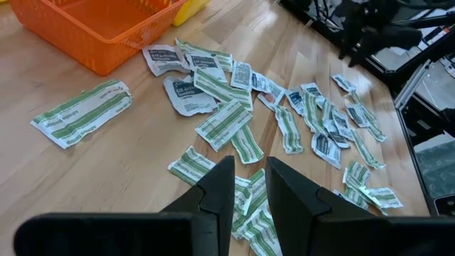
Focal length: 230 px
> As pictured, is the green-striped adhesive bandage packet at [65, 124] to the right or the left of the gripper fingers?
left
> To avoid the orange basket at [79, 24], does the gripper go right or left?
right
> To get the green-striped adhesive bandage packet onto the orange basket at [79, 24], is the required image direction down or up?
up
